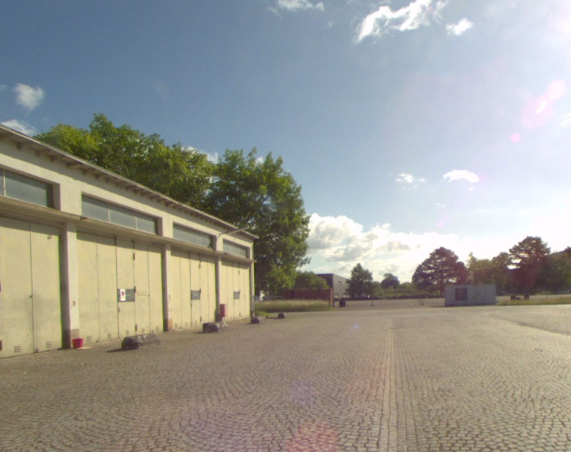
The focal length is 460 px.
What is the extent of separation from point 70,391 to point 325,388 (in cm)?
444

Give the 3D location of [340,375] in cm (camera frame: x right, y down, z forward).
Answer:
(117, 305, 919)

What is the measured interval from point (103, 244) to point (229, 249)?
12.1 m

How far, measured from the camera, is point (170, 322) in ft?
67.9

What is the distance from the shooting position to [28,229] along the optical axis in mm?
14203

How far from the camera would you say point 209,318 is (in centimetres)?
2509

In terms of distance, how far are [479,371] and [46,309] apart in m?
11.9

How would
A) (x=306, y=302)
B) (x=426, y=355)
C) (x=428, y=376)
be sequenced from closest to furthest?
(x=428, y=376), (x=426, y=355), (x=306, y=302)

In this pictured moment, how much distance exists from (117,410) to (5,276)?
25.0 feet

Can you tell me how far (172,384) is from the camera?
893 centimetres

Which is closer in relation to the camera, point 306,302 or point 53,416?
point 53,416

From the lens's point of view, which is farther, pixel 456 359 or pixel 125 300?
pixel 125 300

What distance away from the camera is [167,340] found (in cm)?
1784

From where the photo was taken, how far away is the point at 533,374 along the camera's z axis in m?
7.97

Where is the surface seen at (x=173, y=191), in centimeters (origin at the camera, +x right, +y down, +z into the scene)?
(-702, -211, 3417)

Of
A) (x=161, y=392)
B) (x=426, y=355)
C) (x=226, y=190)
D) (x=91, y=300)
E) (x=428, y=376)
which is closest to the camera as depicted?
(x=161, y=392)

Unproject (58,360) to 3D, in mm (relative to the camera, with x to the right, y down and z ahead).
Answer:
(-5748, 3616, 13355)

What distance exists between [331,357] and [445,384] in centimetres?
436

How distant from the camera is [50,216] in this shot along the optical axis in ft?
47.2

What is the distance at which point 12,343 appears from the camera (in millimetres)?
13133

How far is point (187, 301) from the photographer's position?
22.9 meters

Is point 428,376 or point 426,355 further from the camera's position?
point 426,355

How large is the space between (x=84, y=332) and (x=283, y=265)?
24625 millimetres
